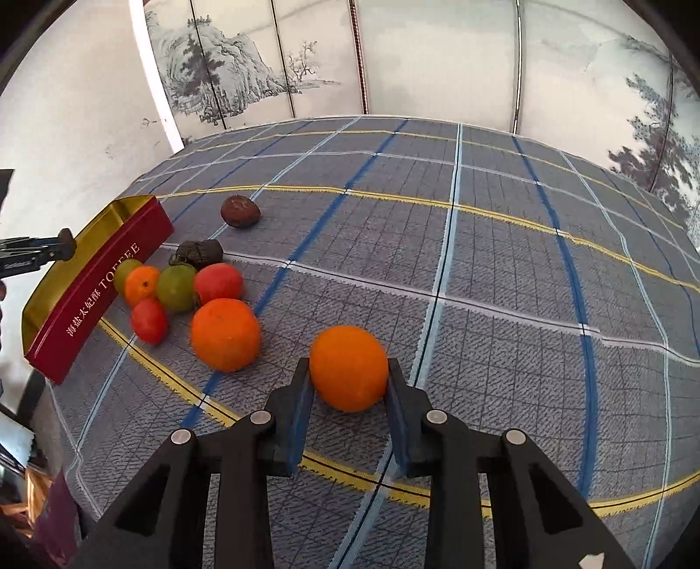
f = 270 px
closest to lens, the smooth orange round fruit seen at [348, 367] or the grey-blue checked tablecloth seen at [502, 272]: The smooth orange round fruit.
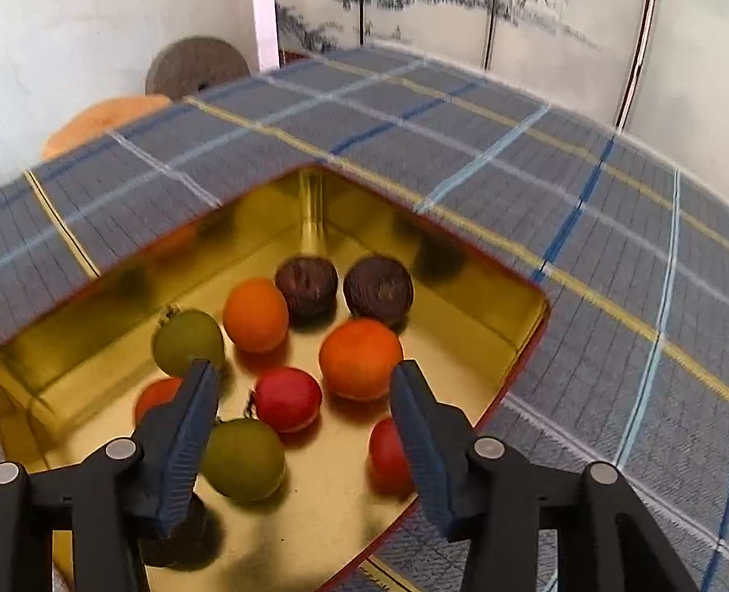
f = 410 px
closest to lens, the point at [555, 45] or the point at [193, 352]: The point at [193, 352].
